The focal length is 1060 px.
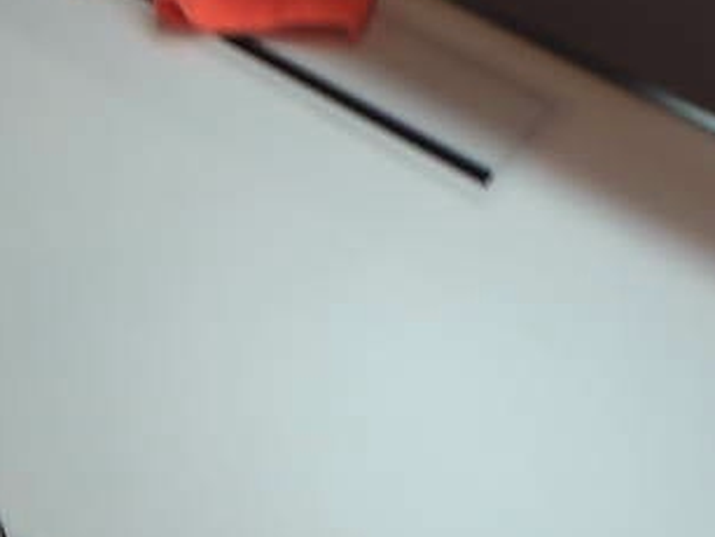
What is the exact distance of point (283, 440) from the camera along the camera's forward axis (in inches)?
22.03

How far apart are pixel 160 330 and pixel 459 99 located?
0.870ft

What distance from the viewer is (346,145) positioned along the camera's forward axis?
0.692 m

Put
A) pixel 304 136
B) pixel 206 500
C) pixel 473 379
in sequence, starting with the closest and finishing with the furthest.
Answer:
pixel 206 500 < pixel 473 379 < pixel 304 136

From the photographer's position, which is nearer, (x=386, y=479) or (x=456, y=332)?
(x=386, y=479)

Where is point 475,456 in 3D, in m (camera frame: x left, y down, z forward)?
(-0.063, 0.100, 0.559)

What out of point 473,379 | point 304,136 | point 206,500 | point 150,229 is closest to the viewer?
point 206,500

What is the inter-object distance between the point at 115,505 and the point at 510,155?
334mm

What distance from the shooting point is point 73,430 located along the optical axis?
557mm

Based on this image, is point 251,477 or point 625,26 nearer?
point 251,477

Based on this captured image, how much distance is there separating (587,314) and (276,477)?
0.208 m

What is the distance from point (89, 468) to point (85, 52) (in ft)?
1.022

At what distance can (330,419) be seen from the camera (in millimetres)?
568

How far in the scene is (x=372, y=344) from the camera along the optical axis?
59.8 centimetres

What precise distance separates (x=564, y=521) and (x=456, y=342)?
4.72 inches

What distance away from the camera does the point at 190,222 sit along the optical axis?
2.117 feet

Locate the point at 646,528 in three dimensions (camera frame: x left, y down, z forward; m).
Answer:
(-0.149, 0.134, 0.538)

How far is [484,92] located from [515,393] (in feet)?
0.788

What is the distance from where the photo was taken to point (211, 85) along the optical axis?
71.8cm

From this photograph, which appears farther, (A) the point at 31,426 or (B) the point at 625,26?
(B) the point at 625,26

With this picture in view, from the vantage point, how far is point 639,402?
58.4cm

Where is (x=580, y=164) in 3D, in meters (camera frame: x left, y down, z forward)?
(-0.147, -0.068, 0.693)

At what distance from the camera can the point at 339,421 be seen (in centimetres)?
56.8
